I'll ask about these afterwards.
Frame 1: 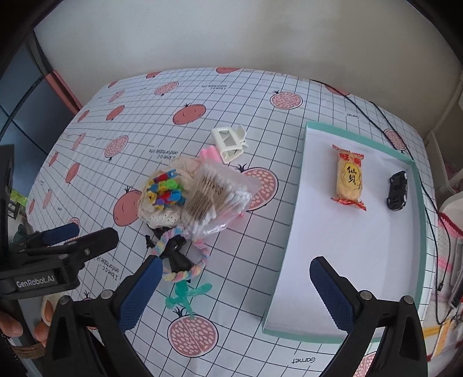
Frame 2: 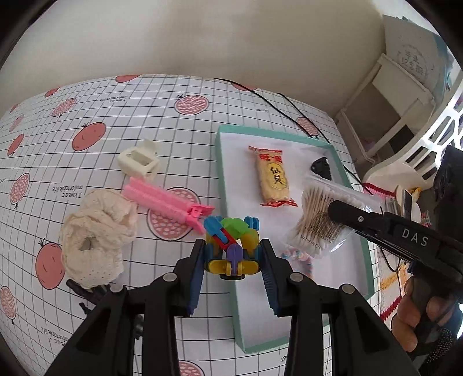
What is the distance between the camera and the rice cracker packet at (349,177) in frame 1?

196 millimetres or so.

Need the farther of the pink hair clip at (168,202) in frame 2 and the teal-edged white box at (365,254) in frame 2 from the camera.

the teal-edged white box

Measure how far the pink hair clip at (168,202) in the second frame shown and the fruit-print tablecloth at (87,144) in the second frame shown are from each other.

They're about 195 millimetres apart.

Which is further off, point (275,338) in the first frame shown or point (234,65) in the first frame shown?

Point (234,65) in the first frame shown is the more distant one.

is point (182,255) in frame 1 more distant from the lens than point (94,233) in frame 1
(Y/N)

Y

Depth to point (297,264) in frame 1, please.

Approximately 195 millimetres.

